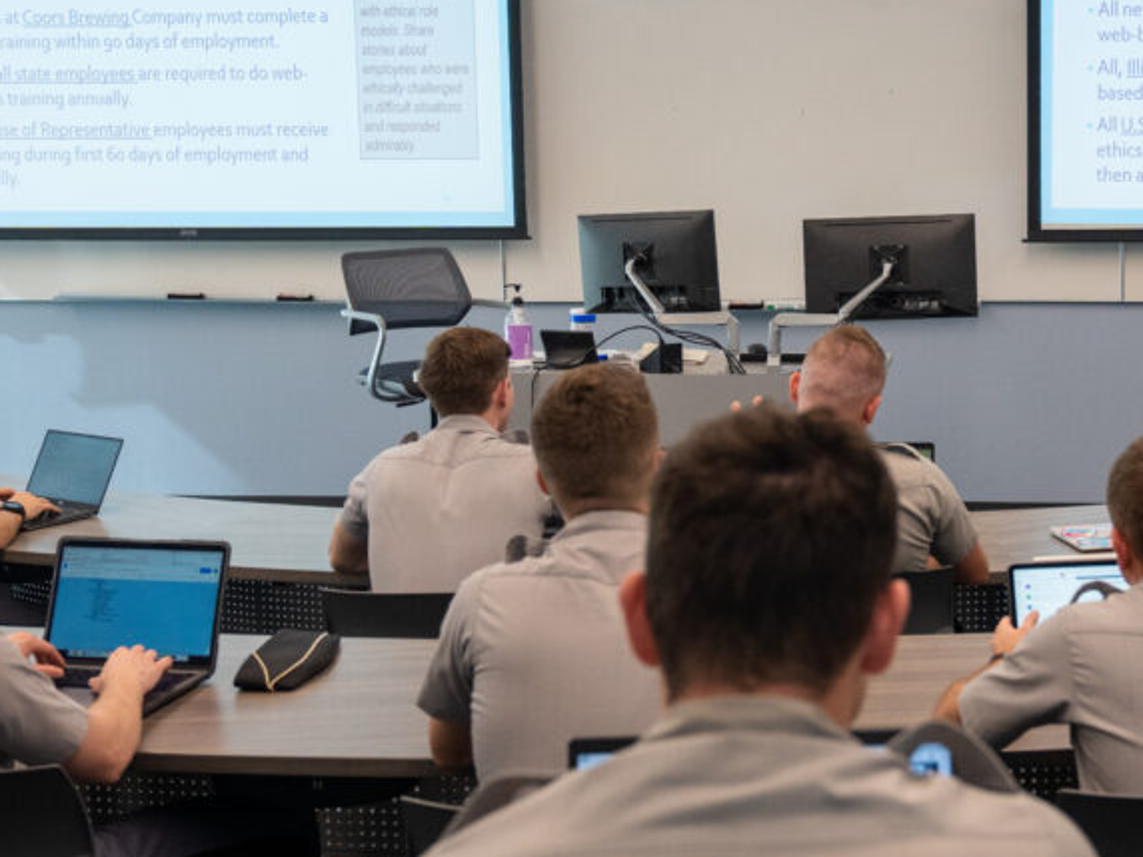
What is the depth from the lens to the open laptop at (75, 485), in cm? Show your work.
Edge pixels: (64, 430), (64, 524)
True size parallel to the image plane ≈ 24.3 cm
Size in the image = 524 - 430 = 94 px
Focal length ≈ 1630 px
Distance from the camera = focal length × true size / size in the image = 1630 × 24.3 / 94 = 421.4 cm
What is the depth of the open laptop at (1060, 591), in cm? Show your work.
Edge pixels: (1008, 602), (1126, 580)
True size parallel to the image plane ≈ 21.1 cm
Size in the image = √((1126 - 1008)² + (602 - 580)²) = 120 px
Distance from the camera = focal length × true size / size in the image = 1630 × 21.1 / 120 = 286.6 cm
